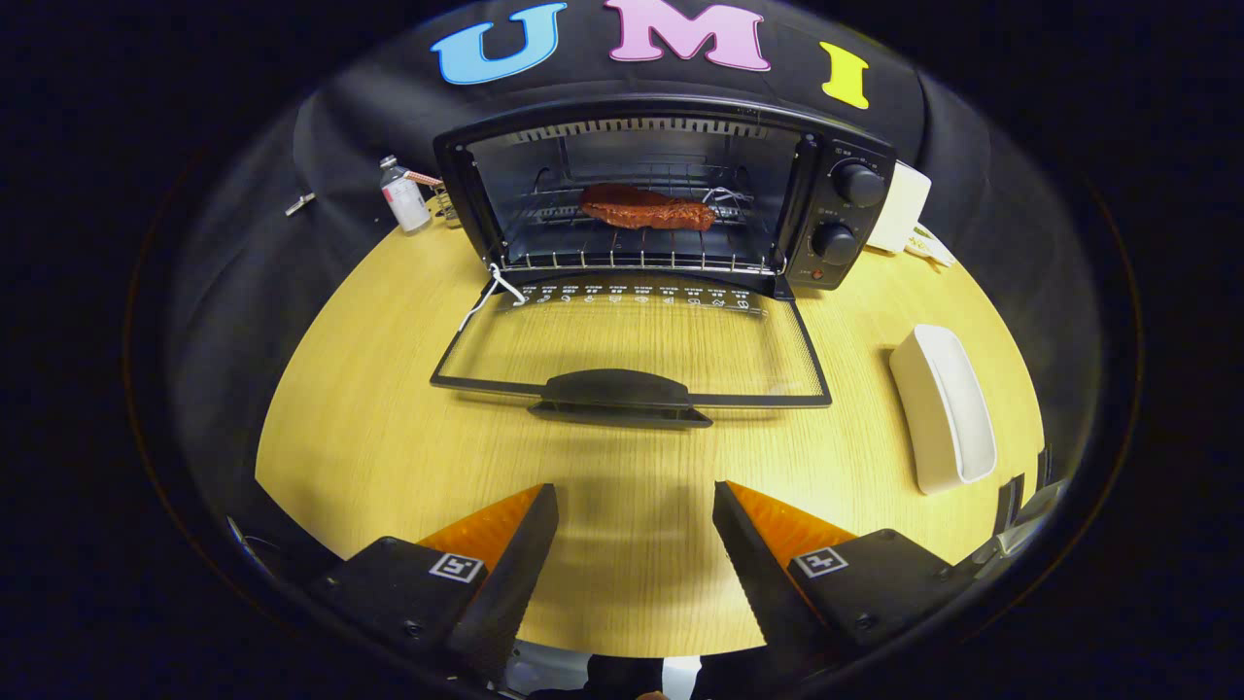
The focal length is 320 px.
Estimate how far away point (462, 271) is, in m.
0.327
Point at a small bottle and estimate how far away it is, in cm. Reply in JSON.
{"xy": [401, 197], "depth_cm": 33.6}
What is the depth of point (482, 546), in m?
0.081
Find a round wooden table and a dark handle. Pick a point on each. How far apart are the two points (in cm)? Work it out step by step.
Round wooden table: pixel (369, 427), depth ≈ 21.6 cm
Dark handle: pixel (620, 394), depth ≈ 18.3 cm
Gap in the image plane ≈ 24.3 cm
Depth gap = 21.6 - 18.3 = 3.3 cm
Straight-line distance = √(gap in the image plane² + depth gap²) = √(24.3² + 3.3²) = 24.5 cm
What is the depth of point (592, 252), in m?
0.270
